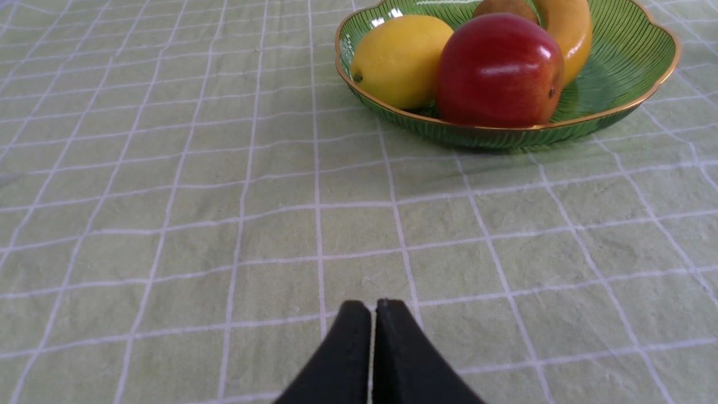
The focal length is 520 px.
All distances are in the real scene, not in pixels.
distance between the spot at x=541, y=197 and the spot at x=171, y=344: 21.9 centimetres
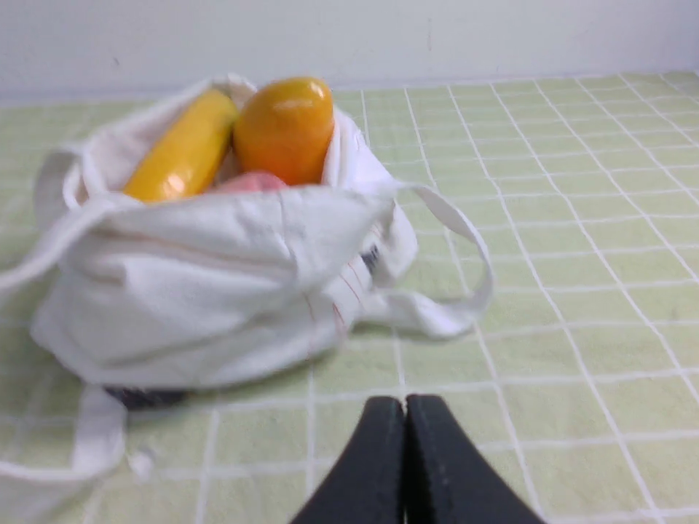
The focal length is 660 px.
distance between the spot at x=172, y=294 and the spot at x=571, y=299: 23.9 centimetres
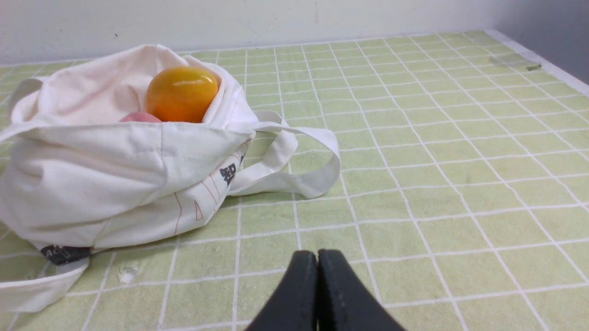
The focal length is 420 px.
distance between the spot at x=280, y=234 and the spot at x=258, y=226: 2.2 centimetres
